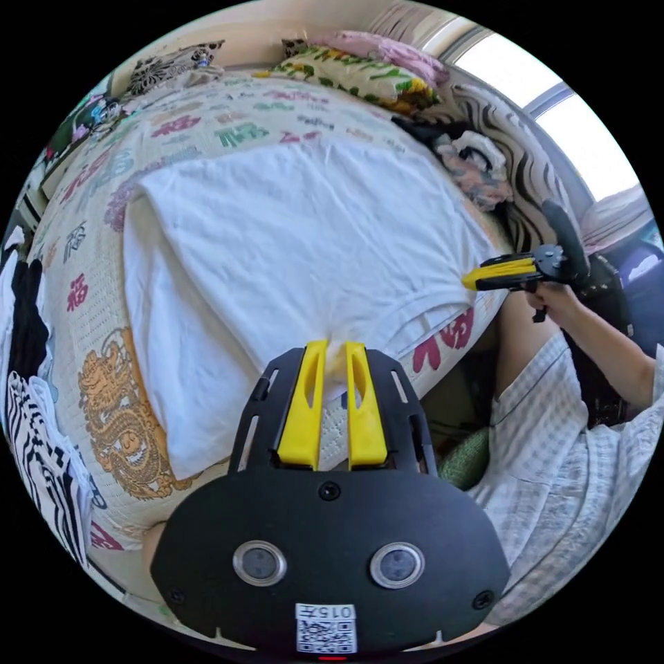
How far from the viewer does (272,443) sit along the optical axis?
6.3 cm

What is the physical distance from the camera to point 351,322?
0.751ft

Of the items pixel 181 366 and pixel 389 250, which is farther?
pixel 389 250

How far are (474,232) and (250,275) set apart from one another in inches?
21.84

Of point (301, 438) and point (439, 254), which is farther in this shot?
point (439, 254)

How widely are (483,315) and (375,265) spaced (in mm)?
289

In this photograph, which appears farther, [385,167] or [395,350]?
[385,167]

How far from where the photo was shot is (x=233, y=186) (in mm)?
213

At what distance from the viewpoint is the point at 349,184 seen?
27.8 centimetres

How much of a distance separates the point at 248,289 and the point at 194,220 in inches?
5.20

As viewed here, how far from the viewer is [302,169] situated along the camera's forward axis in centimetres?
25.5

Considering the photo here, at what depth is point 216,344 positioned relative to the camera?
179mm

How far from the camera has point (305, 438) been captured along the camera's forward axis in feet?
0.219

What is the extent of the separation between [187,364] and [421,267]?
1.117ft

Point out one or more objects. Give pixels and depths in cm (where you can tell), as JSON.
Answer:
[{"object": "white t-shirt", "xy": [290, 242], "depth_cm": 22.6}, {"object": "bed cover", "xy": [104, 387]}, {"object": "window", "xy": [553, 111]}]

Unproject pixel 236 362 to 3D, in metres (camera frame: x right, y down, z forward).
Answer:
(-0.102, 0.024, 0.183)

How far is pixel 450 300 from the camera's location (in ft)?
0.961

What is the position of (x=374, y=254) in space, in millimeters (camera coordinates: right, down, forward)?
(55, -120, 258)
